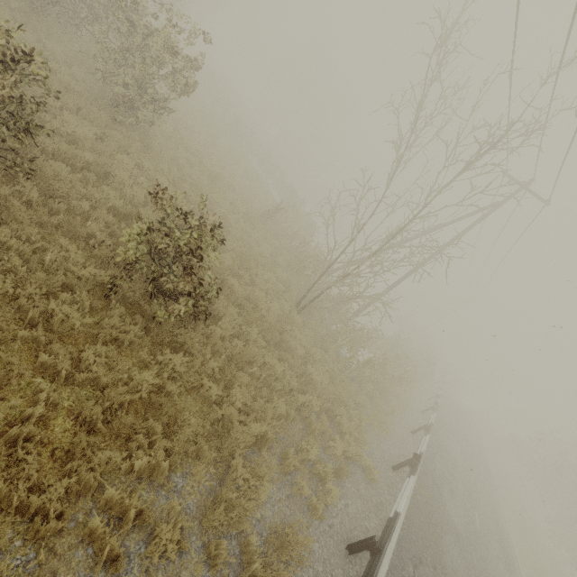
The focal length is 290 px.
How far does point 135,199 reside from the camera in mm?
7863

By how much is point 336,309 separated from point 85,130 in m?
13.0

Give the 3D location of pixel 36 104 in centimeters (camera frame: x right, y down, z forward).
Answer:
(-406, -297, 464)

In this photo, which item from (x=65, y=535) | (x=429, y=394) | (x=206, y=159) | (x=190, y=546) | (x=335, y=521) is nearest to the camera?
(x=65, y=535)

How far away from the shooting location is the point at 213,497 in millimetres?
4824

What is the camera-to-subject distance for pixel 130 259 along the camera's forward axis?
528cm

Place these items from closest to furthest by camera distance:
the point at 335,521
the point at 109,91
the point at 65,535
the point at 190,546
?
the point at 65,535, the point at 190,546, the point at 335,521, the point at 109,91

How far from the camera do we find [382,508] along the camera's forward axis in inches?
335

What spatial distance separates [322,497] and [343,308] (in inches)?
385

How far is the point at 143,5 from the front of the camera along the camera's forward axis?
8.73 meters

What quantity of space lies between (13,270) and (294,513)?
22.2 ft

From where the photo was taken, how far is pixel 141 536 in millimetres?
3766

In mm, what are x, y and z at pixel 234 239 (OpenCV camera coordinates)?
(-2279, -2088, 12258)

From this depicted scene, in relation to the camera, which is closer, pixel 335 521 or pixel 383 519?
pixel 335 521

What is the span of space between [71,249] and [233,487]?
5063 millimetres

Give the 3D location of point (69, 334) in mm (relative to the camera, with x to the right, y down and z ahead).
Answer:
(-3647, 759, 4812)

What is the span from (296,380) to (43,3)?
15.0m

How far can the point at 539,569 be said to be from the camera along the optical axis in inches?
665

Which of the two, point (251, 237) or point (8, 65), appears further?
point (251, 237)

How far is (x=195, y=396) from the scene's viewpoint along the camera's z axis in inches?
237

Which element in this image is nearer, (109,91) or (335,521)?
(335,521)

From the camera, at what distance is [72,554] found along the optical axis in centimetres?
322

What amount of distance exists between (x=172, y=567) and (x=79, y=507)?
1.47m
